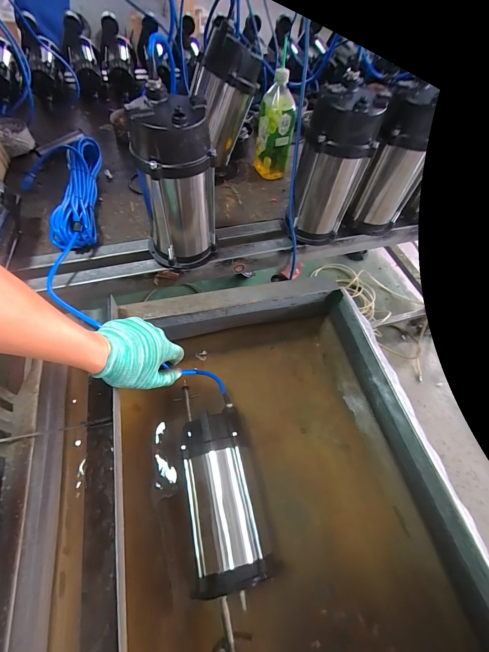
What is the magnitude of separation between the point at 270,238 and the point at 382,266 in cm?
121.2

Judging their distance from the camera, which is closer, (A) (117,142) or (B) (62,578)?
(B) (62,578)

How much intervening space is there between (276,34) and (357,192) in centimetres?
78.7

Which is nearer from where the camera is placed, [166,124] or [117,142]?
[166,124]

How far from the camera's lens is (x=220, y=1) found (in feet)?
1.946

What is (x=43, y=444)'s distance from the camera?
16.15 inches

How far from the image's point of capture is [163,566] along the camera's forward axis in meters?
0.436

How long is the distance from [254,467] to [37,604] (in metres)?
0.357

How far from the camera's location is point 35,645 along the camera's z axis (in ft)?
1.091

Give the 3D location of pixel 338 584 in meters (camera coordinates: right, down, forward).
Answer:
(0.155, 0.426, 0.468)

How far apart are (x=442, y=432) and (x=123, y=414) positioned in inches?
48.69

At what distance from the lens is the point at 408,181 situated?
559 mm

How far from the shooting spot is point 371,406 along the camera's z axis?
0.552 meters

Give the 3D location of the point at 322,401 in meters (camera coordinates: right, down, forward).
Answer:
(0.171, 0.166, 0.624)

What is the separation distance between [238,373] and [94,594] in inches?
15.99

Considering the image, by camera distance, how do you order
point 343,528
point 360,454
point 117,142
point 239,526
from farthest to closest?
point 117,142, point 360,454, point 343,528, point 239,526

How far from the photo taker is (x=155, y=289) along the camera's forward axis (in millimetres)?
599

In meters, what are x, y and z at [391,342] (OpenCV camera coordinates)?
(0.735, 0.080, 1.418)

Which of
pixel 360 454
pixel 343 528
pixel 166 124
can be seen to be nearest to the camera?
pixel 166 124

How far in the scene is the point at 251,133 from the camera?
0.770 meters

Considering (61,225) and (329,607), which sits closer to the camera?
(329,607)

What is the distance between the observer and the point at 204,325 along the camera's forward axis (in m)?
0.569

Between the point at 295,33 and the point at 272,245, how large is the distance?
3.232 feet
